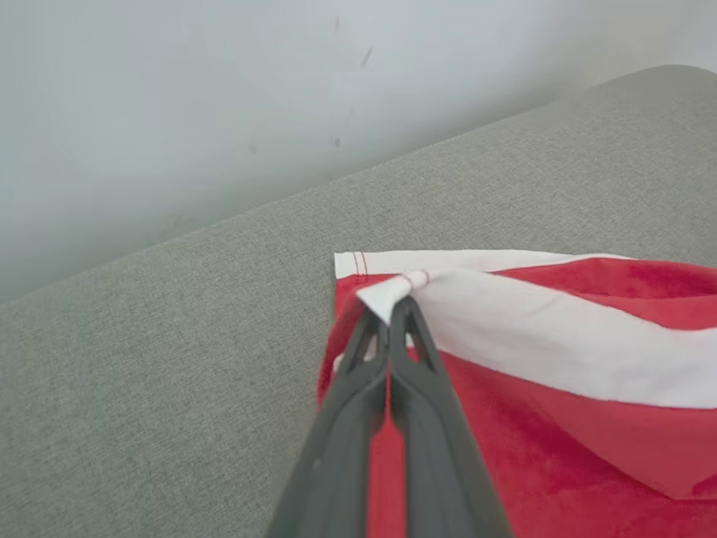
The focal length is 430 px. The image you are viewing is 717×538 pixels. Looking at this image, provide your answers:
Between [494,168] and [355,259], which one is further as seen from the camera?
[494,168]

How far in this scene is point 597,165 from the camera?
320 mm

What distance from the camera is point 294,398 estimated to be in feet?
0.649

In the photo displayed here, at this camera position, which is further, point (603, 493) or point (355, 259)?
point (355, 259)

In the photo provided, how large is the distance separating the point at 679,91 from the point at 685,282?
0.937 feet

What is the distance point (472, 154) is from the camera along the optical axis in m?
0.322

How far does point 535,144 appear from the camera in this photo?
0.333 meters

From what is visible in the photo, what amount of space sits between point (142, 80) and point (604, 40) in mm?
514

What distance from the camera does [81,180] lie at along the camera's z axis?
1.057 feet

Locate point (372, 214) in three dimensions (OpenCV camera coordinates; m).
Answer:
(0.008, -0.035, 0.276)

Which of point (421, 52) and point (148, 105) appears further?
point (421, 52)

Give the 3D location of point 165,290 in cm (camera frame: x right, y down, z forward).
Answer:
(-10.4, 1.1, 23.4)

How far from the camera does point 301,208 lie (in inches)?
10.93

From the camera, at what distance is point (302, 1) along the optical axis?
0.295 meters

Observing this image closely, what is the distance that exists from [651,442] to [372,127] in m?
0.347

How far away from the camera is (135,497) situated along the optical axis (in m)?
0.172

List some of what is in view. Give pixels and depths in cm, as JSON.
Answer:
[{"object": "pale wall", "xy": [86, 92], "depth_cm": 27.6}]

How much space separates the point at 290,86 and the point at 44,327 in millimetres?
240
